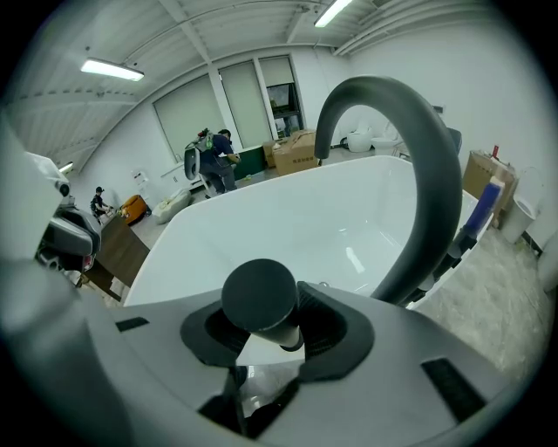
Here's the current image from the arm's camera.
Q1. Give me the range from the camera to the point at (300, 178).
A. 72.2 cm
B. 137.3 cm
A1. A

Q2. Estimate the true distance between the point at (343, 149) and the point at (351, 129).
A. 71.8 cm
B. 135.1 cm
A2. A

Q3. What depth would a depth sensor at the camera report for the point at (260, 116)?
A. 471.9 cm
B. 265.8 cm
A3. B

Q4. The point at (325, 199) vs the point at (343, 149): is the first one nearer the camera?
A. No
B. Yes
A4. B

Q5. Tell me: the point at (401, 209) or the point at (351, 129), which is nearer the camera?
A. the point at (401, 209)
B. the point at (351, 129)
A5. A

